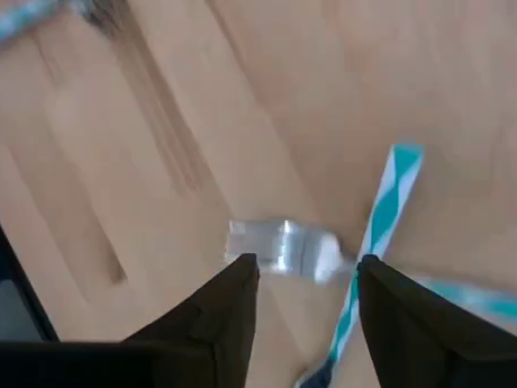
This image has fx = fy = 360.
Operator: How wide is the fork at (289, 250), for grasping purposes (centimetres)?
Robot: 3.0 cm
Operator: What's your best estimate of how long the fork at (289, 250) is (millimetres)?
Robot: 70 mm
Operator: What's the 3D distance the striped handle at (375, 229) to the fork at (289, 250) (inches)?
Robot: 2.0 in
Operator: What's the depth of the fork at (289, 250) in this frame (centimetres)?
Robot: 19.8 cm
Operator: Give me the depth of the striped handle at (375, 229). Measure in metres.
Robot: 0.169 m
